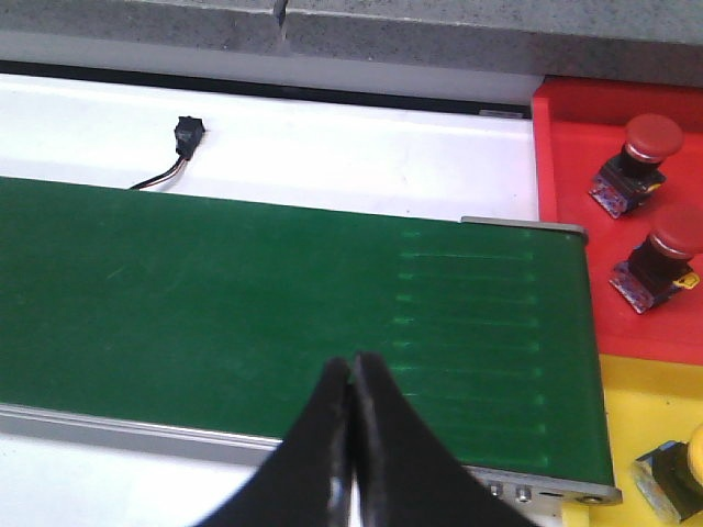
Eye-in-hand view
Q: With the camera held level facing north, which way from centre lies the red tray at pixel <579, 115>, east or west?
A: East
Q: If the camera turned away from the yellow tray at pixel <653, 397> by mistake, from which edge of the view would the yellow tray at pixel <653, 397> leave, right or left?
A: Right
